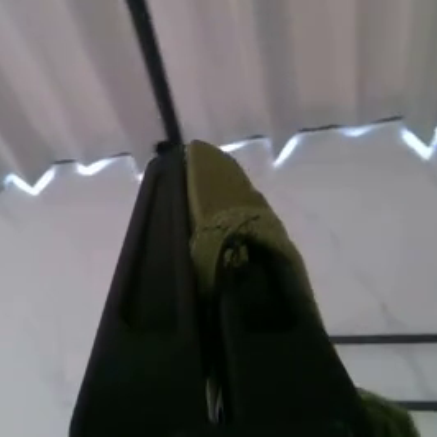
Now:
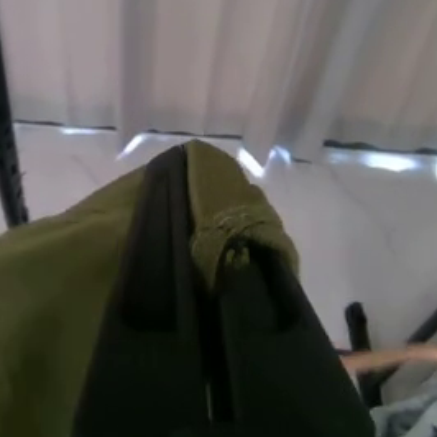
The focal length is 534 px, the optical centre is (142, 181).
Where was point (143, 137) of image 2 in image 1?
[298, 138]
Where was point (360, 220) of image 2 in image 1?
out of view
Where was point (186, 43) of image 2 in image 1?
[323, 36]
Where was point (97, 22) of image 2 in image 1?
[229, 38]
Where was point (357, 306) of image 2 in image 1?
out of view
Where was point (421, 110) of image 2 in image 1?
out of view
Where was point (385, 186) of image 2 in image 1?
out of view
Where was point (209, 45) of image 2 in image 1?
[348, 32]
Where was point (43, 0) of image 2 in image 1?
[173, 31]
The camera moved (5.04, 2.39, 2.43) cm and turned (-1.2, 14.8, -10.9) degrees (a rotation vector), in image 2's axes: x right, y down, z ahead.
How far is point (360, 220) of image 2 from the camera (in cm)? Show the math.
Same point in image 1: out of view, so can't triangulate
Depth ≈ 149.8 cm
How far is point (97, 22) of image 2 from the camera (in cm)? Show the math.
Same point in image 1: (229, 38)
Lens distortion: small
Without the rotation = (229, 38) rotated by (1.2, -14.8, 10.9) degrees = (117, 34)
Disparity in x = 117 − 97 = 20 px
Pixels from centre = 117 − 142 = -25 px
Depth = (focal length × move right − pixels from centre × move ahead) ÷ disparity = (534 × 5.04 − (-25) × 2.43) ÷ 20 = (2691.36 − (-60.75)) ÷ 20 = 2752.11 ÷ 20 = 137.6 cm
